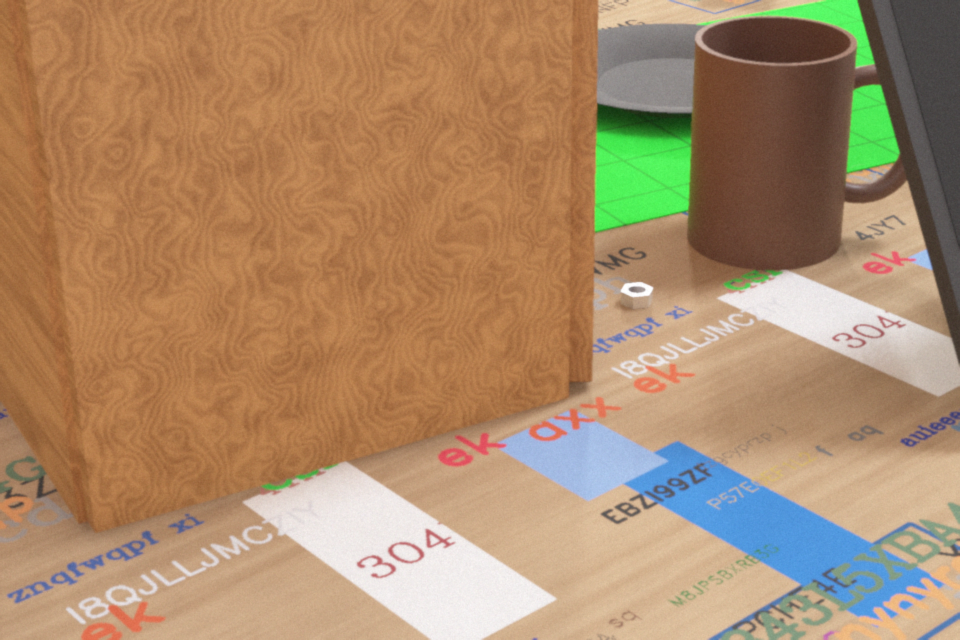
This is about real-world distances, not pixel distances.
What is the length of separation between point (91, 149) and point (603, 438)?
23.7 cm

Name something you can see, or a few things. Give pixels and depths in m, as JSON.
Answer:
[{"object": "mug", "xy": [775, 141], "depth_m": 0.822}]

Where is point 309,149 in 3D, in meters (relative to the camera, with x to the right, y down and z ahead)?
(-0.060, -0.060, 0.637)

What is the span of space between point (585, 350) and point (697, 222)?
0.493ft

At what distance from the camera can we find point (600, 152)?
987 millimetres

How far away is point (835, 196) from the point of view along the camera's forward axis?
849 mm

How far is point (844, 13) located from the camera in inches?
47.53

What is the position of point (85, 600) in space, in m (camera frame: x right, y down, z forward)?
(-0.136, 0.097, 0.621)

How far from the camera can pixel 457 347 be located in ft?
2.309

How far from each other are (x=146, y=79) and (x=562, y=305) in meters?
0.204

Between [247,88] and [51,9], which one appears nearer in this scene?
[51,9]

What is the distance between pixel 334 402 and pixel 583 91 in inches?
6.02

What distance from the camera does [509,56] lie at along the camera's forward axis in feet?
2.173

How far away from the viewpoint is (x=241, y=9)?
603mm

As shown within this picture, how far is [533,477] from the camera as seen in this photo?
2.260 ft

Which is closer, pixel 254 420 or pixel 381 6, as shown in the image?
pixel 381 6

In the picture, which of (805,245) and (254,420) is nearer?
(254,420)

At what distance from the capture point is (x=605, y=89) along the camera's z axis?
1.067 metres
